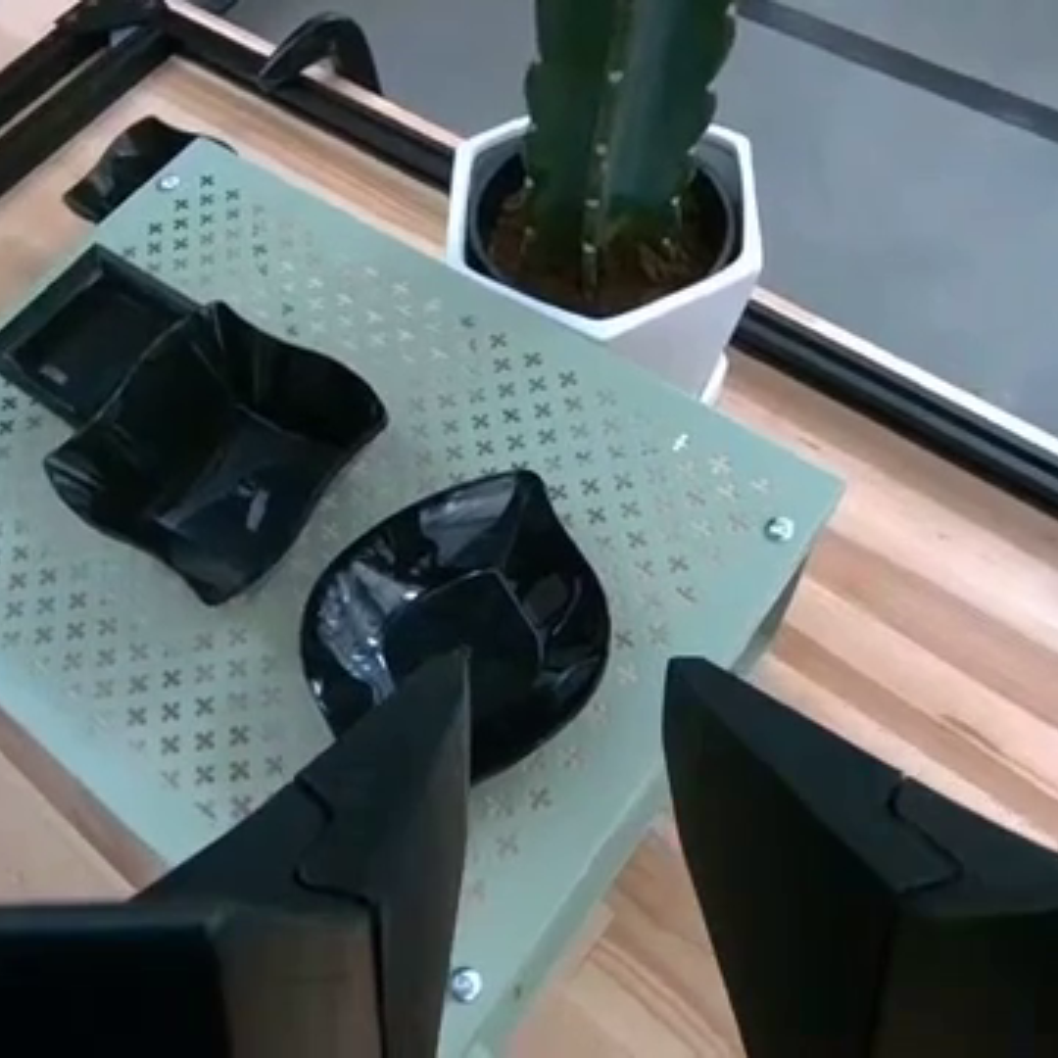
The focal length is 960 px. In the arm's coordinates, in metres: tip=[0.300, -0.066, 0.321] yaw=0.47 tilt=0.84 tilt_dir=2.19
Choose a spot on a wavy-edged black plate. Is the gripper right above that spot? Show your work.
Wavy-edged black plate: at (465, 574)
Going straight down, the gripper lands at: (642, 925)
Offset right in the picture ≈ -0.044 m
Offset up in the picture ≈ 0.086 m
Picture right, in the arm's axes = (cos(yaw), sin(yaw)) = (cos(0.47), sin(0.47)) = (0.892, 0.453)
Picture up, in the arm's axes = (-sin(yaw), cos(yaw)) = (-0.453, 0.892)
Move = offset right × picture right + offset up × picture up = -0.044 × (0.892, 0.453) + 0.086 × (-0.453, 0.892) = (-0.078, 0.057) m
Goal = tip + move = (0.300, -0.066) + (-0.078, 0.057) = (0.222, -0.009) m
Length of the move = √((-0.078)² + 0.057²) = 0.097 m
Lined up (within 0.02 m)? 0.097 ≥ 0.02, so no
